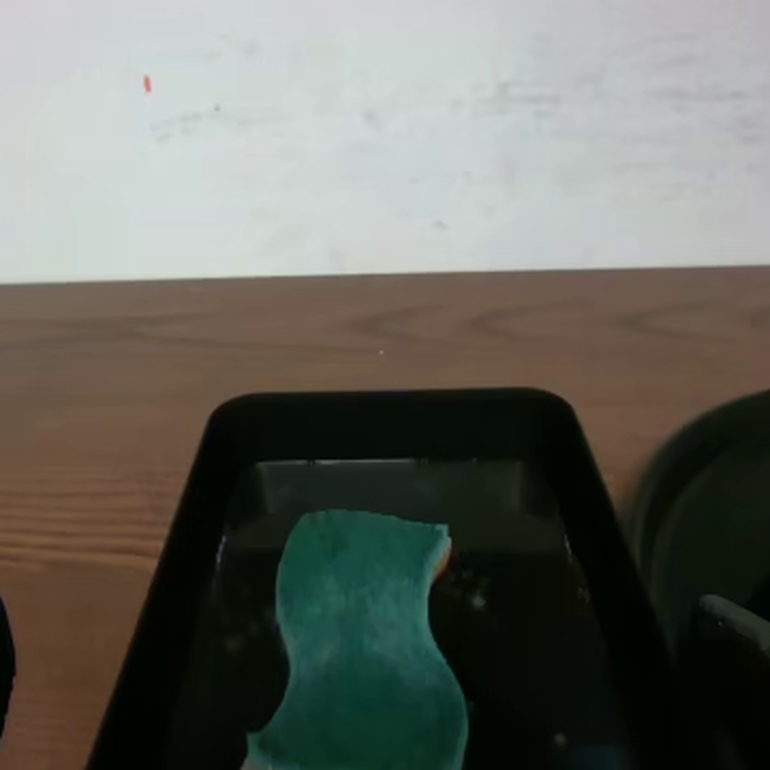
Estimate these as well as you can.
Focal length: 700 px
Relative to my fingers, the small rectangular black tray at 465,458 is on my right.
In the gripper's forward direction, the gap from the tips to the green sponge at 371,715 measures 9 centimetres.
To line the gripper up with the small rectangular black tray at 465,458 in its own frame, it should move 7 centimetres to the right and 13 centimetres down.
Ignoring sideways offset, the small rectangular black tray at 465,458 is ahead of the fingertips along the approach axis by 25 centimetres.
